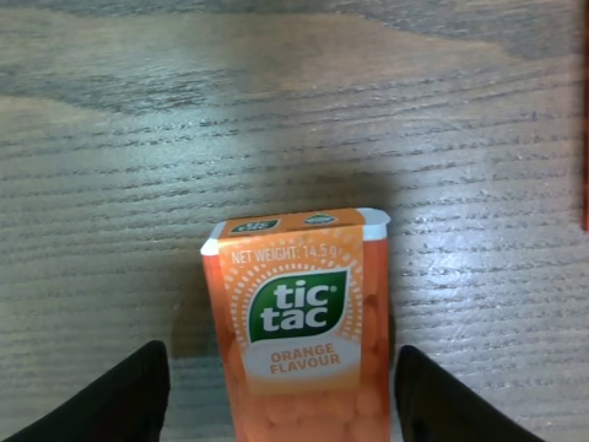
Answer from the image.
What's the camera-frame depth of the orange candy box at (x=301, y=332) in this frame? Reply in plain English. Measured from the camera, the orange candy box at (x=301, y=332) is 8.5 centimeters away.
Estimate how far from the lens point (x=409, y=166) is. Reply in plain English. Measured from the camera, point (x=409, y=166) is 9.2 centimeters away.
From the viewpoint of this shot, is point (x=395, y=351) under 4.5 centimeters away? No.
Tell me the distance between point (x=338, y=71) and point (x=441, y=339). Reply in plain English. Measured in 3D, the distance from point (x=338, y=71) to point (x=441, y=339) is 7.0 centimeters.
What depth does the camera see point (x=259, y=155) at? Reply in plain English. In camera coordinates, point (x=259, y=155) has a depth of 9.1 centimeters.
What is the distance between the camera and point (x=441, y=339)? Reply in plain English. Looking through the camera, point (x=441, y=339) is about 10.3 centimeters away.
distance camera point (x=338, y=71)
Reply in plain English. The picture puts point (x=338, y=71) at a depth of 8.7 centimeters.
